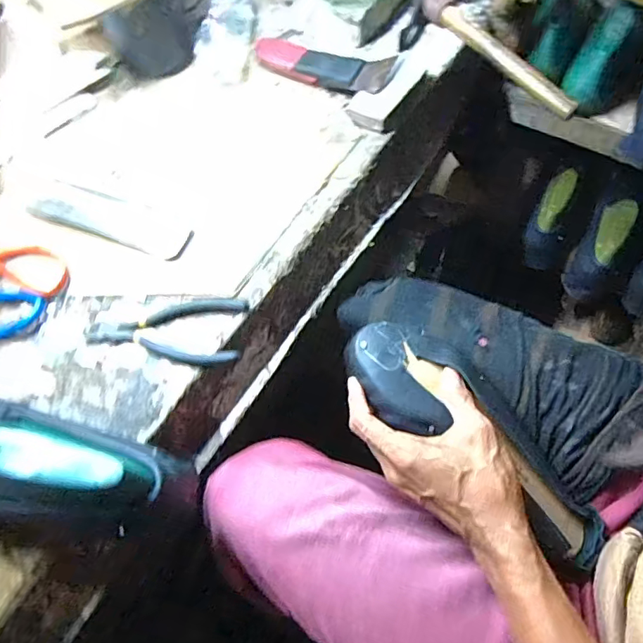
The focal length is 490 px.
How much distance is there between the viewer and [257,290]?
48.9cm

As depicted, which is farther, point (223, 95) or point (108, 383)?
point (223, 95)

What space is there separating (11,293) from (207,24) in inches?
14.95

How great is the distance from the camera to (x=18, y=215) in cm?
56.4

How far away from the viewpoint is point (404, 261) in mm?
1131

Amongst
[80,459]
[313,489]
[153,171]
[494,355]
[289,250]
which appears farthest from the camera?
[153,171]

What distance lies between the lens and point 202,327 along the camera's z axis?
47.9 centimetres

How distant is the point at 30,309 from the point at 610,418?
556 mm

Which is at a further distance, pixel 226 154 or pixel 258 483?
pixel 226 154

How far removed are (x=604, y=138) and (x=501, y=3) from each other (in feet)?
0.760

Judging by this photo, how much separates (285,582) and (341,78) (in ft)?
1.744

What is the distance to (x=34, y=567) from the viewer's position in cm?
38.2

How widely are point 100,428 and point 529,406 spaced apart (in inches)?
15.02

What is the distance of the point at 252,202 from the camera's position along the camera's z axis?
0.550 metres

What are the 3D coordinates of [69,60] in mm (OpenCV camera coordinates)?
(-312, -324, 679)

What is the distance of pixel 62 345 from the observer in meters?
0.488

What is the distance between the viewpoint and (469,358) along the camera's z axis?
446 mm

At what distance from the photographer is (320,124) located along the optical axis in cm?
59.4

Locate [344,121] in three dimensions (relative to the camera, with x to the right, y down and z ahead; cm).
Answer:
(2.8, -22.6, 58.5)

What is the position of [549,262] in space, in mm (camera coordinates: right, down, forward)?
(409, -104, 859)

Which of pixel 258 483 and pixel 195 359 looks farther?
pixel 195 359

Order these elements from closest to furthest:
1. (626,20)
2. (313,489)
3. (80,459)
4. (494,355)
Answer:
1. (80,459)
2. (313,489)
3. (494,355)
4. (626,20)

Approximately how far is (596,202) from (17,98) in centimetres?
85.9
